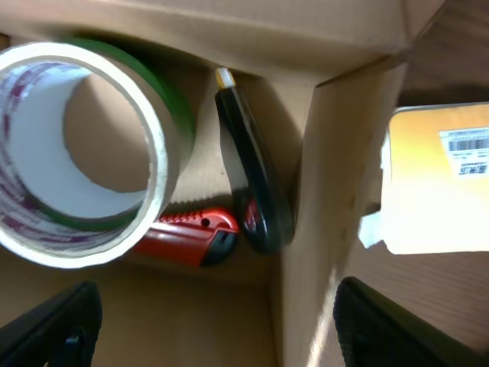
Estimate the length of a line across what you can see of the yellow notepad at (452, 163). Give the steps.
Physical size ≈ 8.2 cm
Endpoints: (450, 104), (455, 252)
Size in the image = √((455 − 450)² + (252 − 104)²) = 148 px
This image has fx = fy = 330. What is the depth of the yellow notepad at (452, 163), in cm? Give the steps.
Depth = focal length × physical size ÷ size in the image = 330 × 8.2 ÷ 148 = 18.3 cm
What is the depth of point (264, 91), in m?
0.19
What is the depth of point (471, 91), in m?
0.18
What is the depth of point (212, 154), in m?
0.20
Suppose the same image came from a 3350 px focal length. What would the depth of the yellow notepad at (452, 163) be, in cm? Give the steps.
Depth = focal length × physical size ÷ size in the image = 3350 × 8.2 ÷ 148 = 185.6 cm
